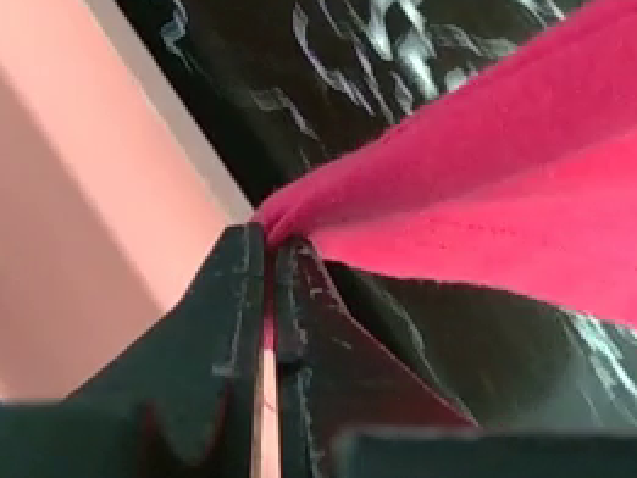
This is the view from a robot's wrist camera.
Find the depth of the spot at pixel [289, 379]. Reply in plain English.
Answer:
In camera coordinates, the spot at pixel [289, 379] has a depth of 9.1cm.
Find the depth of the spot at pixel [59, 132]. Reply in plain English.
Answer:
In camera coordinates, the spot at pixel [59, 132] has a depth of 36.2cm.
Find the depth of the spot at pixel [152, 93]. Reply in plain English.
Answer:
In camera coordinates, the spot at pixel [152, 93] has a depth of 33.9cm.
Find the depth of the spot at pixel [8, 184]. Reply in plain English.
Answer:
In camera coordinates, the spot at pixel [8, 184] has a depth of 38.7cm.
